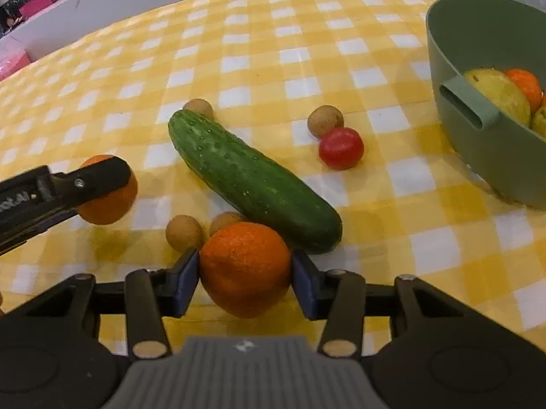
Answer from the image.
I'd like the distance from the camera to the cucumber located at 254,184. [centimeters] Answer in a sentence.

The camera is separated from the cucumber located at 254,184 by 18.0cm.

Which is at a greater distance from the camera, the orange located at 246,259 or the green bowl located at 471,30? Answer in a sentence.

Of the pair the orange located at 246,259 and the green bowl located at 471,30, the one farther out is the green bowl.

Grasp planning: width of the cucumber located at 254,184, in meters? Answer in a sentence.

To grasp the cucumber located at 254,184, the gripper must open about 0.035m.

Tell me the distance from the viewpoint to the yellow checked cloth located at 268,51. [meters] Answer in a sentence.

The camera is separated from the yellow checked cloth located at 268,51 by 0.323m.

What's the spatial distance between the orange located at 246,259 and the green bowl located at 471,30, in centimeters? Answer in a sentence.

Taking depth into account, the orange located at 246,259 and the green bowl located at 471,30 are 26.3cm apart.

